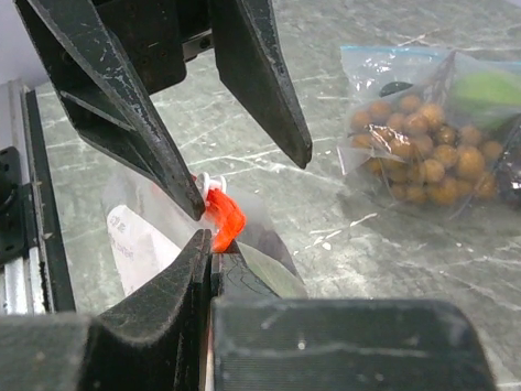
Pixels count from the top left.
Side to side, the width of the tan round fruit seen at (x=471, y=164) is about 24 millimetres.
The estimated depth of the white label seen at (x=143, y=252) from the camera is 218 millimetres.
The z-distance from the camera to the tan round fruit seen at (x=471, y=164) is 391 millimetres.
